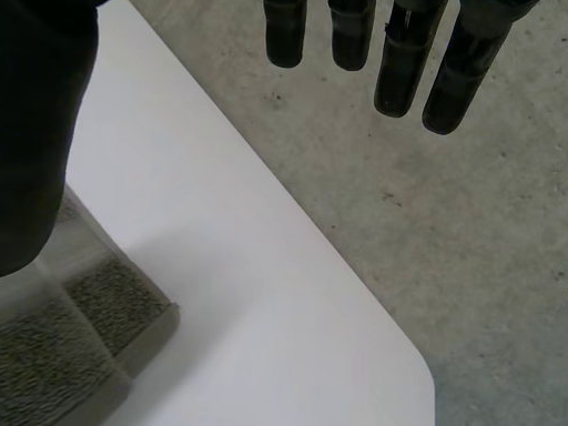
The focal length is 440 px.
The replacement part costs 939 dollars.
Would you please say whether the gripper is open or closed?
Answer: The gripper appears to be open, with its thumb well apart from its fingers.
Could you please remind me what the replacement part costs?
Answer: The replacement part costs 939 dollars.
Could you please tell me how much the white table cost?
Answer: I can't tell from the photo.
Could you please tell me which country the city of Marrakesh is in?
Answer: Marrakesh is in Morocco.
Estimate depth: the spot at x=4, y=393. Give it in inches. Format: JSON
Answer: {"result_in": 7.6}
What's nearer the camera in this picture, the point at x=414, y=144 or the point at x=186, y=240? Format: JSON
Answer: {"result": "point at x=186, y=240"}
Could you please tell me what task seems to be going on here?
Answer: A robot hand seems to be reaching towards or handling a grey-green textured item with clear-looking edges on a white surface.
